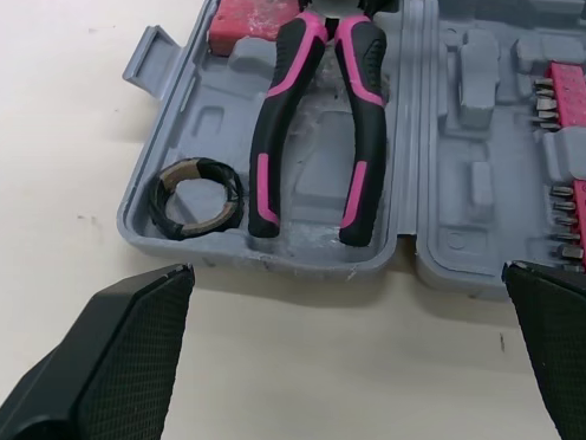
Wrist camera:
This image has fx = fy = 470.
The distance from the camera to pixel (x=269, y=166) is 19cm.
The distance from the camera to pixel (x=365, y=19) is 21cm.
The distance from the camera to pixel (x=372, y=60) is 20cm.
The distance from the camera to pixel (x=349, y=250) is 20cm.
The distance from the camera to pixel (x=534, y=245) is 20cm.
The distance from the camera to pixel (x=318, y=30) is 21cm.
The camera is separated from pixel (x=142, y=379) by 7cm.
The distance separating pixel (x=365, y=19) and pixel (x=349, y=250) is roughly 10cm.
